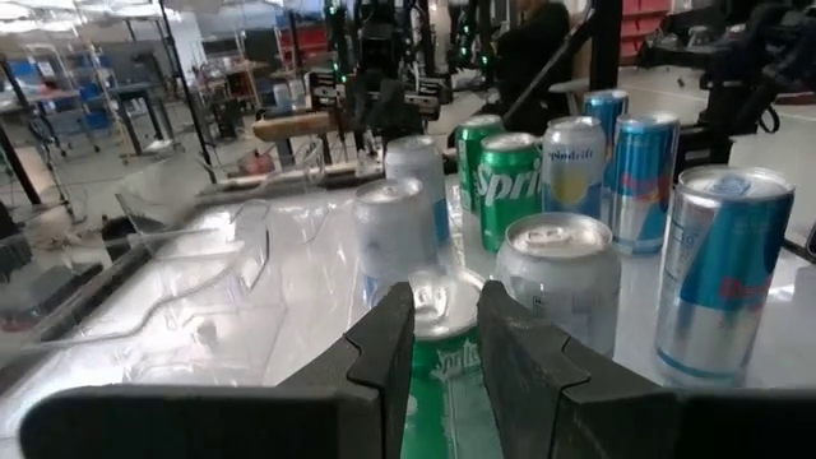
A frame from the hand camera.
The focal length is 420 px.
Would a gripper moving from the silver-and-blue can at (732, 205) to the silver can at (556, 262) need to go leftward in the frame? Yes.
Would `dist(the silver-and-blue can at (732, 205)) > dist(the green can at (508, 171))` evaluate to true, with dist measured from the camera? No.
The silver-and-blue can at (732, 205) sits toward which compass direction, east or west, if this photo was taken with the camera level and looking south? West.
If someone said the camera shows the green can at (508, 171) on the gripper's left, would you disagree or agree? Disagree.
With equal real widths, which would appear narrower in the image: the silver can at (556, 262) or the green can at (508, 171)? The green can.
